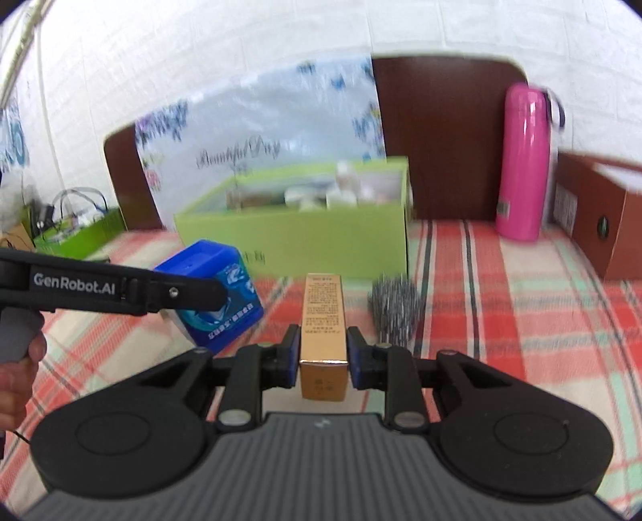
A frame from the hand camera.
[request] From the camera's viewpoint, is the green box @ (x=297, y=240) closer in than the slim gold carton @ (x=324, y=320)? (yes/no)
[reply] no
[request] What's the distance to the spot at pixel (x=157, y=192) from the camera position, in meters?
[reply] about 0.550 m
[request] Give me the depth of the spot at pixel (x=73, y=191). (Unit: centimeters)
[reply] about 66.8 cm
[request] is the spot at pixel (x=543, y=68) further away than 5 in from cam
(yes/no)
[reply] yes
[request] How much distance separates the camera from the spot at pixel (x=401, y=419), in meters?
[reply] about 0.057 m
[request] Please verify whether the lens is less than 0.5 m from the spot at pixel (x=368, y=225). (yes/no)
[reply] yes
